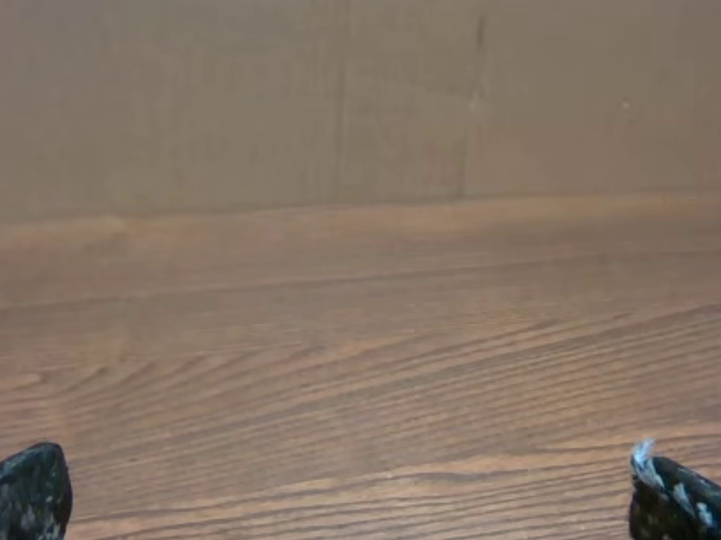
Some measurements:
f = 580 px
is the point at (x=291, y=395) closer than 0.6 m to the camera yes
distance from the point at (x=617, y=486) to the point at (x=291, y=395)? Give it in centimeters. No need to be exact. Roughly 20 cm in a straight line.
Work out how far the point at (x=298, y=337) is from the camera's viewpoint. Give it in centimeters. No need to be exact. Its depth is about 42 cm.
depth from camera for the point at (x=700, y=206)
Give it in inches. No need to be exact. It's 27 in away.
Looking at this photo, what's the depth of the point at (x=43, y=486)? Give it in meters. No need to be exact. The depth is 0.09 m.
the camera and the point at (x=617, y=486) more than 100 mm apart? yes
